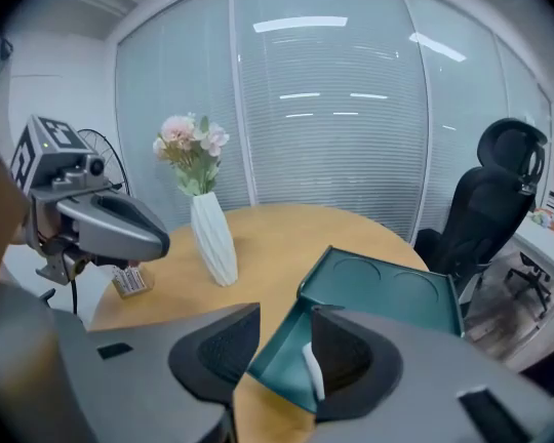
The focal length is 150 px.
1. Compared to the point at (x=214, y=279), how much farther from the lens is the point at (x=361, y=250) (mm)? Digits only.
71
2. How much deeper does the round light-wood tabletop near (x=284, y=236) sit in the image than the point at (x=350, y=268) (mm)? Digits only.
290
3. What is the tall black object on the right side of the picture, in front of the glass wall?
An office chair
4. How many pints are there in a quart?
Two pints
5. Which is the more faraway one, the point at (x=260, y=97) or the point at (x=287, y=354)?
point at (x=260, y=97)
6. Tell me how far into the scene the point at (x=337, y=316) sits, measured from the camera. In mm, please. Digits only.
77
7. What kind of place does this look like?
It looks like an office with glass partition walls and blinds.
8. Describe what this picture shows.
A gripper reaches over a round wooden table holding a green tray with a white object in it and a white vase of pink and white flowers, with another gripper device at the left and a black office chair at the right.
